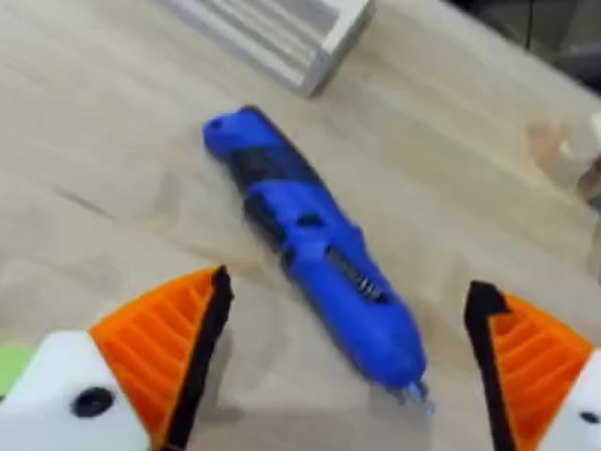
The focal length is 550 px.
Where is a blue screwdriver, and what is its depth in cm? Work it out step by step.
Pixel: (317, 255)
Edges: (223, 113), (426, 397)
Span in the image = √((426 − 223)² + (397 − 113)²) = 349 px
Physical span ≈ 21.7 cm
Depth = focal length × physical span / span in the image = 550 × 21.7 / 349 = 34.2 cm
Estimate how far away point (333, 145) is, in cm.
39.6
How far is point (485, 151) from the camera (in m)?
0.443
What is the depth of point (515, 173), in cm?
44.6
